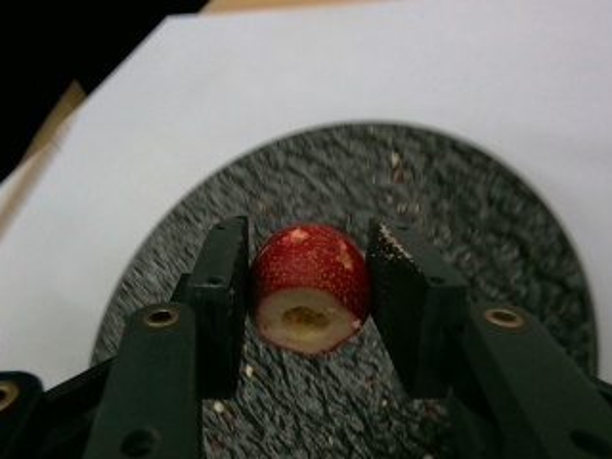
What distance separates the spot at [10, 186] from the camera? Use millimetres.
About 407mm.

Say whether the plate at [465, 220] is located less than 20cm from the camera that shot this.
Yes

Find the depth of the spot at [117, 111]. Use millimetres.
Estimated at 407mm.

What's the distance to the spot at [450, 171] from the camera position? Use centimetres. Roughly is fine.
Looks like 18cm.

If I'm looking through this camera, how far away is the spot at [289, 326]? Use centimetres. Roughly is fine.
I'd estimate 9cm.

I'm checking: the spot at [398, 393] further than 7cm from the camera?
Yes

